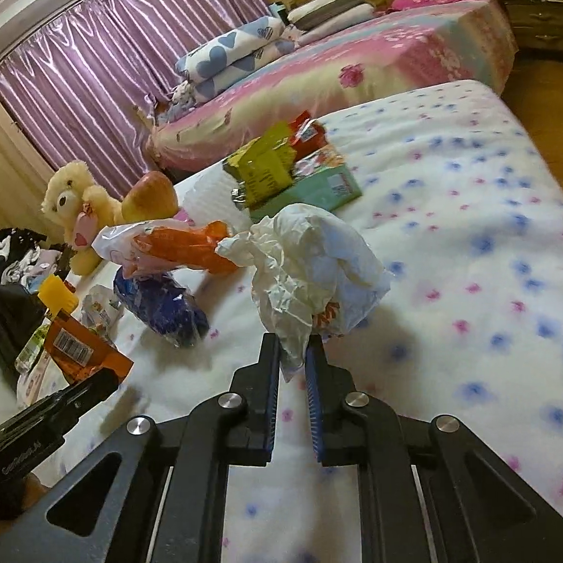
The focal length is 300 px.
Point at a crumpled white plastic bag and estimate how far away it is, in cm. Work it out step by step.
Location: (311, 267)
Edge pixels: (257, 308), (369, 247)
Apparent size = √((369 - 257)² + (308 - 247)²) = 128 px
True size ≈ 5.1 cm
Depth = focal length · true size / apparent size = 300 · 5.1 / 128 = 12.0 cm
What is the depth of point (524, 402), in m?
0.080
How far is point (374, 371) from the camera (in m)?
0.126
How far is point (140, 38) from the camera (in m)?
1.830
